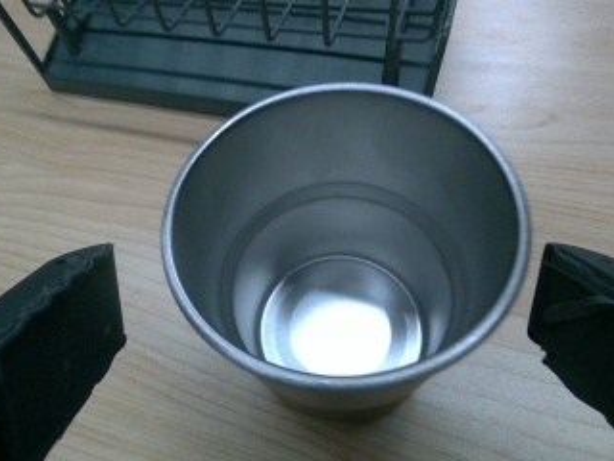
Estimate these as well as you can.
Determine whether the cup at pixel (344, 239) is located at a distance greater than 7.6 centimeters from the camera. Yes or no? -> Yes.
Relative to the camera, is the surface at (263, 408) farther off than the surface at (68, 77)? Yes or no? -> No.
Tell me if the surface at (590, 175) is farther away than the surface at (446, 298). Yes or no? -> Yes.
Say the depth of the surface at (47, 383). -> 6.4 centimeters.
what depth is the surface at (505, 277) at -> 8.2 centimeters.
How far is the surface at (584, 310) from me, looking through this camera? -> 7.3 centimeters.
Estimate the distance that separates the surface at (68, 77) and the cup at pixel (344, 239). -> 20.5 centimeters.
